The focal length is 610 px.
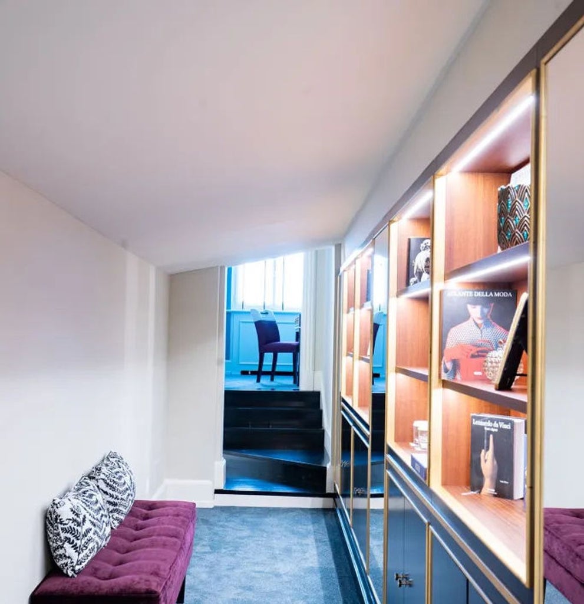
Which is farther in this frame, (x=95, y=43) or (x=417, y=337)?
(x=417, y=337)

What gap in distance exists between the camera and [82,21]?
3.61 ft

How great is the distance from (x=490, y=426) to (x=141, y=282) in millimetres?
3017

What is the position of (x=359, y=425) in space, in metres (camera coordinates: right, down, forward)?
(0.40, 0.73, 3.62)

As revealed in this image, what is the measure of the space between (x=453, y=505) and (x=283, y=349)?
601 cm

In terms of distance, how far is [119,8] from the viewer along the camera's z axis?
108cm

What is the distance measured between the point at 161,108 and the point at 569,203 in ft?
3.41

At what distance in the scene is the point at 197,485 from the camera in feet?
17.8

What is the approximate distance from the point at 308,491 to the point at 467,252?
13.4 ft

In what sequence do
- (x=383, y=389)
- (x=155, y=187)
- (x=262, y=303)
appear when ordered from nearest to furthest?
(x=155, y=187) → (x=383, y=389) → (x=262, y=303)

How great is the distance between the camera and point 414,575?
2146 millimetres

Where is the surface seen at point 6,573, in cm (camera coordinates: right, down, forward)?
(-97, 92, 209)

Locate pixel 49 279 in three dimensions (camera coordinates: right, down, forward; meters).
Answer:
(-0.96, -0.09, 2.45)

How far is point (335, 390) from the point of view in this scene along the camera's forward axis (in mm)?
5414

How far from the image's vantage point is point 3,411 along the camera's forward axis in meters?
2.03

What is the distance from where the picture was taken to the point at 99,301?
3.21 m

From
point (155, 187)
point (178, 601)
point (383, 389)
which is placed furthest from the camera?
point (178, 601)

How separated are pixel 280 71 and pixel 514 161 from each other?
673 millimetres

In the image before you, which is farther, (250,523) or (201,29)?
(250,523)

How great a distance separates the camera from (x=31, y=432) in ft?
7.44

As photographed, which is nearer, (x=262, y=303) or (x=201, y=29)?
(x=201, y=29)

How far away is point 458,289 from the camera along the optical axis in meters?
1.82

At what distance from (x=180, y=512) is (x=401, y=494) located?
157cm
